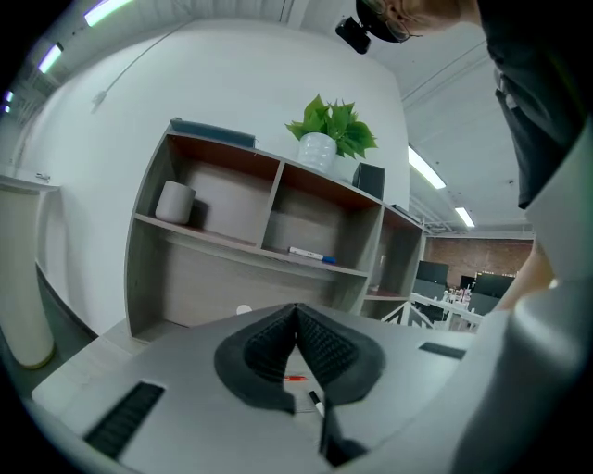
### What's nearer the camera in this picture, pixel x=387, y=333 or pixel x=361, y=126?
Pixel x=387, y=333.

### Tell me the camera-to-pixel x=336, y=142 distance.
13.1 inches.

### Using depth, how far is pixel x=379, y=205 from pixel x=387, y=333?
15.6 inches.

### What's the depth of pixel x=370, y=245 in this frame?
14.9 inches.

